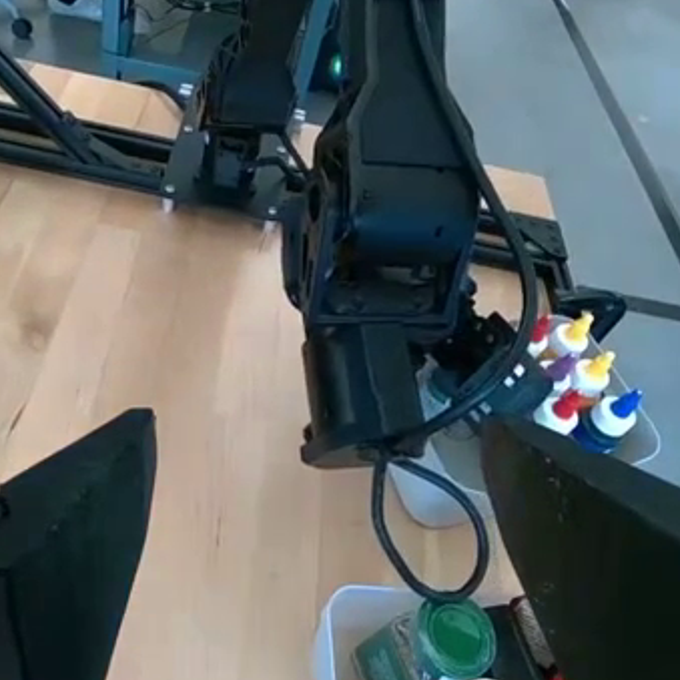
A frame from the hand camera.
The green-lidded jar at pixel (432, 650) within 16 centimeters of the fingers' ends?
no
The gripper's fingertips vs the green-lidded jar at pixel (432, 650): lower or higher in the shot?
higher
